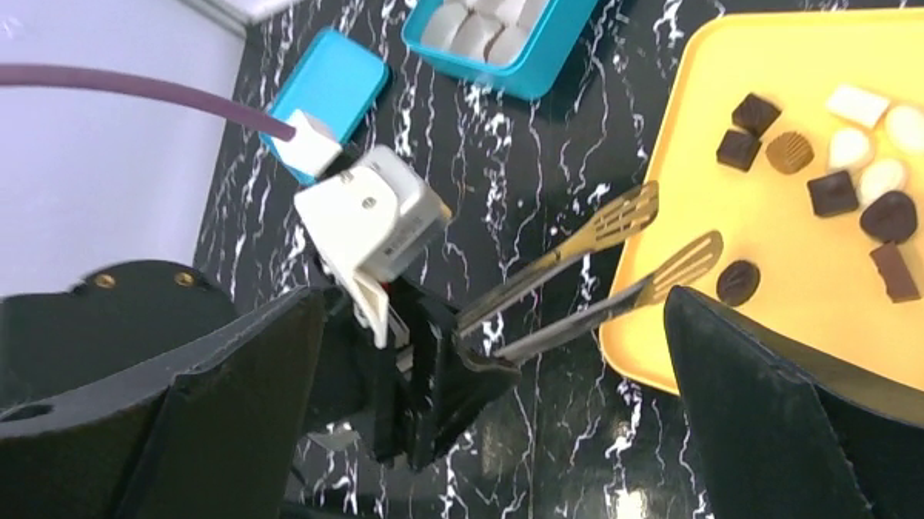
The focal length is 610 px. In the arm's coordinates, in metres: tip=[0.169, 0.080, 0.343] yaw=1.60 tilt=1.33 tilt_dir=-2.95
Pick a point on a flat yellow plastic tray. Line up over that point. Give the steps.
Flat yellow plastic tray: at (724, 79)
Spot straight below the gripper: (775, 415)
Error right in the image ≈ 0.010 m (measured in the arm's xy plane; from this camera angle, the point appears left of the landing spot)
Error up in the image ≈ 0.264 m
Image right, in the arm's axes = (cos(yaw), sin(yaw)) = (cos(1.60), sin(1.60)) = (-0.029, 1.000)
Image up, in the arm's axes = (-sin(yaw), cos(yaw)) = (-1.000, -0.029)
Move = error right * image right + error up * image up = 0.010 * (-0.029, 1.000) + 0.264 * (-1.000, -0.029) = (-0.264, 0.002) m
Goal = tip + move = (0.169, 0.080) + (-0.264, 0.002) = (-0.095, 0.082) m
Length of the move = sqrt((-0.264)^2 + 0.002^2) = 0.264 m
Lined up to begin with (within 0.02 m)? 0.264 >= 0.02, so no
